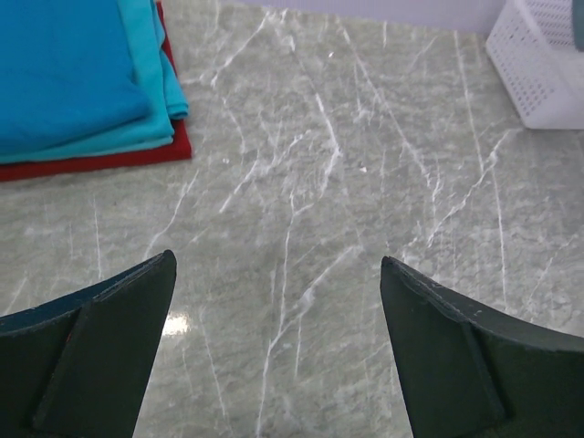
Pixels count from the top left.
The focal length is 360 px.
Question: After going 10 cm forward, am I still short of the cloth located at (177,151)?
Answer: yep

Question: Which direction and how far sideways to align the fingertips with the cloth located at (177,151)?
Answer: 11.8 cm left

